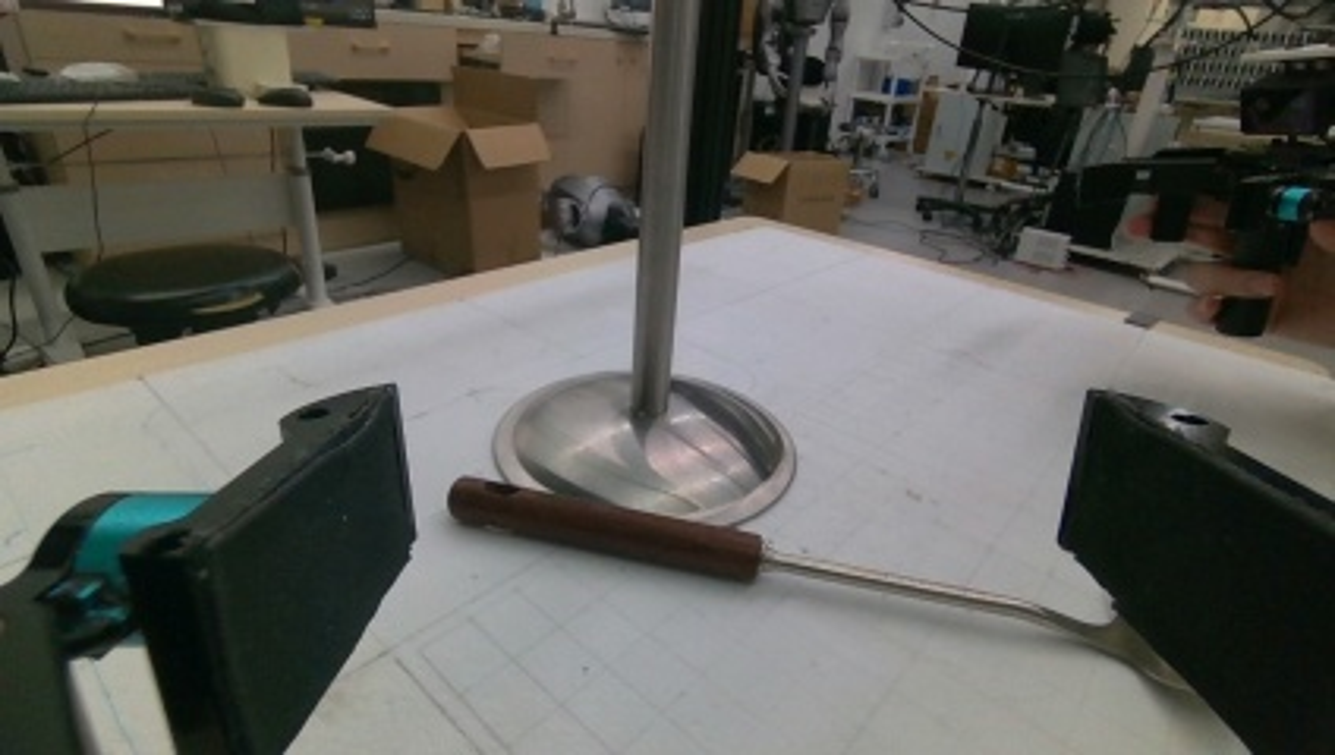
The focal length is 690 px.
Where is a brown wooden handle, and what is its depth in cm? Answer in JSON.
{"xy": [656, 539], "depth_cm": 26.1}
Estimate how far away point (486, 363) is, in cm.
41.3
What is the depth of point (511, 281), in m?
0.549
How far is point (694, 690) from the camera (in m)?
0.214
